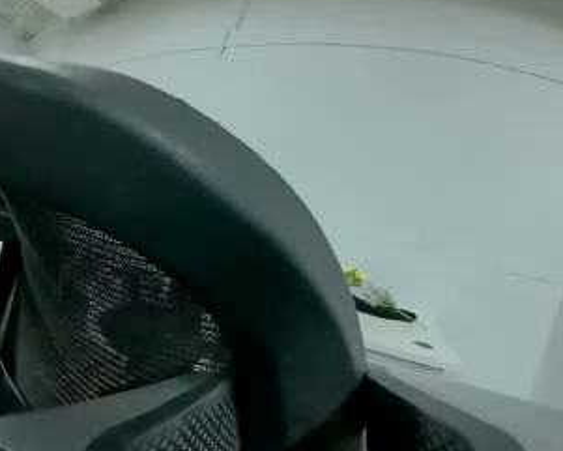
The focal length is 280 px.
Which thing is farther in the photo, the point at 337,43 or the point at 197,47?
the point at 197,47

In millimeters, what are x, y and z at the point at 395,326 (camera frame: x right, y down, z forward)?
(455, 406, 1049)

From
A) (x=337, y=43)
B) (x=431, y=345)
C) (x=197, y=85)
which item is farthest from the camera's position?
(x=197, y=85)

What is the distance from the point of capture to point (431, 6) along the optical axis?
1.430m

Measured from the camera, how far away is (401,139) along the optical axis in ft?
4.617

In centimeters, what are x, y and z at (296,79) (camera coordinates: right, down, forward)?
(8.7, -91.7, 166.8)

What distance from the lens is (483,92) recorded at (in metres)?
1.275

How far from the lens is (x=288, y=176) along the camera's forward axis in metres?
1.600

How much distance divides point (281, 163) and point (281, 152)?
0.230 ft

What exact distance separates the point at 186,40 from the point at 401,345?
8.484 feet

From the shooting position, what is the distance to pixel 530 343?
1066 millimetres

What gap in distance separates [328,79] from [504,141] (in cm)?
105.9

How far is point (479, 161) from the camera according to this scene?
125.3 cm

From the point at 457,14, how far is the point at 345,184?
1.368 meters

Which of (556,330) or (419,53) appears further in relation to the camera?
(419,53)

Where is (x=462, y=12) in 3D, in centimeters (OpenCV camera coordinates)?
(113.6, -137.2, 135.6)

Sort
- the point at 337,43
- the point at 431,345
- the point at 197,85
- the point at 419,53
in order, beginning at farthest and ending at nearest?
the point at 197,85
the point at 337,43
the point at 419,53
the point at 431,345

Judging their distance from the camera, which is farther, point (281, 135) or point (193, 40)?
point (193, 40)

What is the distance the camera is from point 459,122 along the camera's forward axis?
1.309m

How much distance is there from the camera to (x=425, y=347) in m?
0.853

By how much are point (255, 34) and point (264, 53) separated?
0.223 metres

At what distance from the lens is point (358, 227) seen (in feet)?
4.699

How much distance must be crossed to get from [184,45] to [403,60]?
5.628 ft
